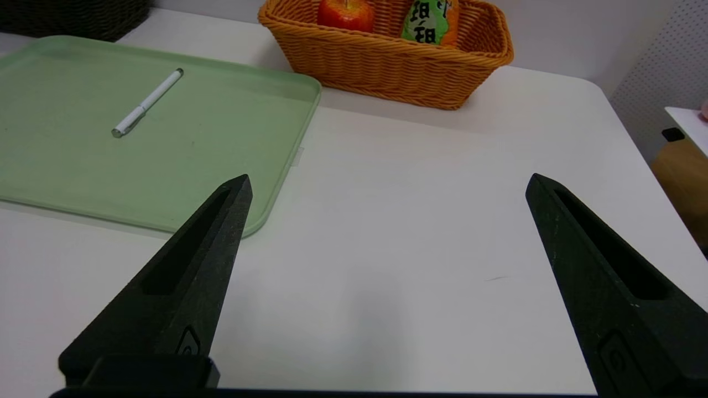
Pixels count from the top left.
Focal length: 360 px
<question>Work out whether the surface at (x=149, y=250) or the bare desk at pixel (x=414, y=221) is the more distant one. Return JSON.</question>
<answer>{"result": "bare desk at pixel (x=414, y=221)"}</answer>
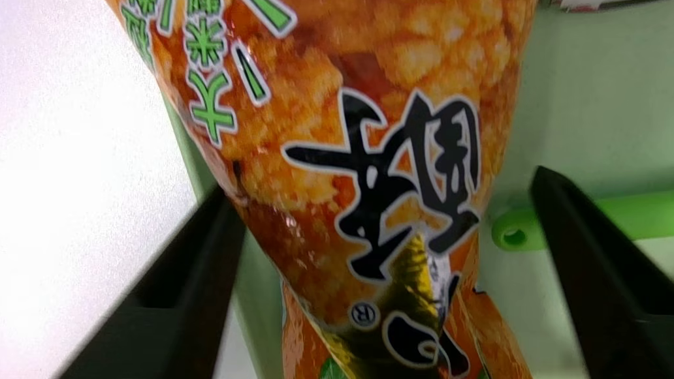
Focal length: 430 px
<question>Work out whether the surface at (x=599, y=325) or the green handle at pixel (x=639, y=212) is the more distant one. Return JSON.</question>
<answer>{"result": "green handle at pixel (x=639, y=212)"}</answer>
